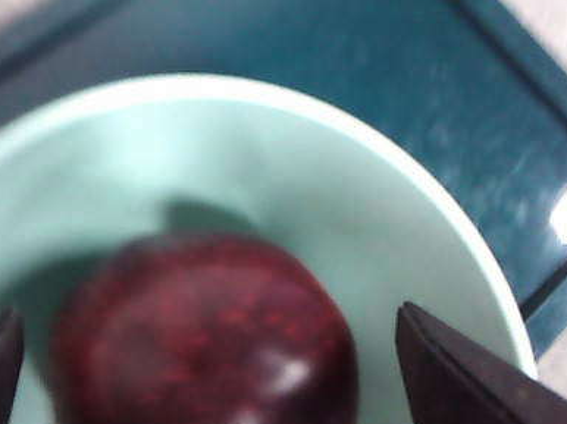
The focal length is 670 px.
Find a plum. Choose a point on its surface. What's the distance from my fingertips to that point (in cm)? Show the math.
Where the fingertips would meet: at (217, 325), depth ≈ 12.3 cm
Plum: at (206, 377), depth ≈ 11.3 cm
Forward = object depth − fingertip depth = 11.3 − 12.3 = -1.0 cm
Right of the fingertips ≈ -0.2 cm
Down from the fingertips ≈ 0.6 cm
Distance = √(forward² + right² + down²) = √((-1.0)² + (-0.2)² + 0.6²) = 1.2 cm
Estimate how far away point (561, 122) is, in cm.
20.7
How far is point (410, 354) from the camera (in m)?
0.114
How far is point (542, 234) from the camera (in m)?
0.196
